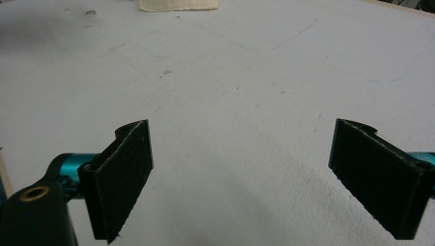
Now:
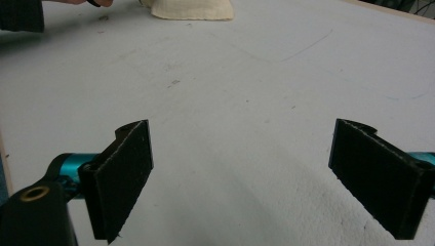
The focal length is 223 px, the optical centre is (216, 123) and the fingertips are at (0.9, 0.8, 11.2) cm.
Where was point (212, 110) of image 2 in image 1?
[204, 97]
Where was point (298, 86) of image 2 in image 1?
[285, 73]
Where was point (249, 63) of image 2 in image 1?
[238, 51]
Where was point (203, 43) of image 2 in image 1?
[191, 33]
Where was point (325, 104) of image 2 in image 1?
[312, 88]
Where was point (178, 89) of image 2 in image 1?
[169, 79]
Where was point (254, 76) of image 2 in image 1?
[244, 64]
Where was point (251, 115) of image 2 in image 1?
[242, 101]
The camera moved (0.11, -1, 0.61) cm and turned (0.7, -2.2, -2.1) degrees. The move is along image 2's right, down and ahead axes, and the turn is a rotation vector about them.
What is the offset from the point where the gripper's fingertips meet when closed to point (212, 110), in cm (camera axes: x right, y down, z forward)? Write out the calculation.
Match in image 1: (204, 97)
Lens distortion: small
Without the rotation = (204, 97) rotated by (-0.7, 2.2, 2.1) degrees = (213, 100)
Shift in y = 100 - 110 = -10 px
Pixels from centre = 100 - 123 = -23 px
Depth = (focal length * move down - pixels from centre * move ahead) / shift = (223 * (-1) - (-23) * 0.61) / (-10) = (-223 - (-14.03)) / (-10) = -208.97 / (-10) = 20.9 cm
Right of the camera = (x - centre x) * depth / focal length = (212 - 216) * 20.9 / 223 = -0.4 cm
Down from the camera = (y - centre y) * depth / focal length = (110 - 123) * 20.9 / 223 = -1.2 cm
Offset = (right, down, depth) - fingertips = (-0.4, -1.2, 20.9) - (0.9, 0.8, 11.2) = (-1.3, -2.0, 9.7) cm
Between the fingers? no
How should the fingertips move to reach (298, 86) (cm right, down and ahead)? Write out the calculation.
Match in image 1: (285, 73)
Lens distortion: small
Without the rotation = (285, 73) rotated by (-0.7, 2.2, 2.1) degrees = (296, 78)
Shift in y = 78 - 86 = -8 px, too small to triangulate
Estimated depth: about 23.3 cm
Right of the camera = (x - centre x) * depth / focal length = (298 - 216) * 23.3 / 223 = 8.6 cm
Down from the camera = (y - centre y) * depth / focal length = (86 - 123) * 23.3 / 223 = -3.9 cm
Offset = (right, down, depth) - fingertips = (8.6, -3.9, 23.3) - (0.9, 0.8, 11.2) = (7.7, -4.7, 12.1) cm
Between the fingers? no
